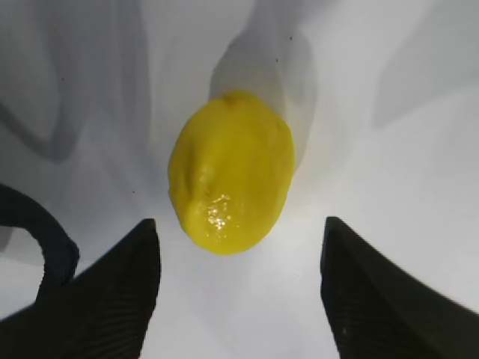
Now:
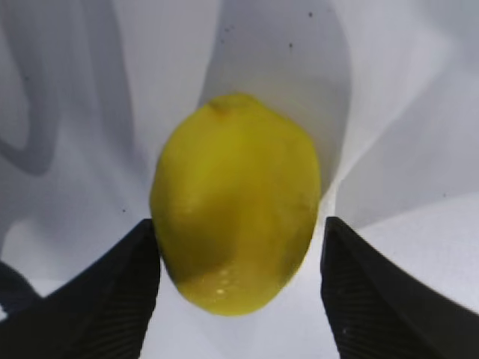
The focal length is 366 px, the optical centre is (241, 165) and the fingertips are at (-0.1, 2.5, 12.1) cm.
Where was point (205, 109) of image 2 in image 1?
[217, 100]
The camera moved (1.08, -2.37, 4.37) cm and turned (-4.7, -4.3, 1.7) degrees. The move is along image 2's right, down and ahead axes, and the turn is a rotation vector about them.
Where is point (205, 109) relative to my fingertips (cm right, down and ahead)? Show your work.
Match in image 1: (217, 100)
Lens distortion: small
With the camera's turn undone = (217, 100) rotated by (4.7, 4.3, -1.7) degrees = (242, 69)
Parallax in y = 69 - 109 = -40 px
Pixels from centre = 69 - 165 = -96 px
Depth = (focal length × move down - pixels from centre × move ahead) / parallax = (366 × (-2.37) - (-96) × 4.37) / (-40) = (-867.42 - (-419.52)) / (-40) = -447.9 / (-40) = 11.2 cm
Right of the camera = (x - centre x) × depth / focal length = (205 - 241) × 11.2 / 366 = -1.1 cm
Down from the camera = (y - centre y) × depth / focal length = (109 - 165) × 11.2 / 366 = -1.7 cm
From the fingertips = (right, down, depth) - fingertips = (-1.1, -1.7, 11.2) - (-0.1, 2.5, 12.1) = (-1.0, -4.2, -0.9) cm
If I closed now, would that point be between the fingertips? no
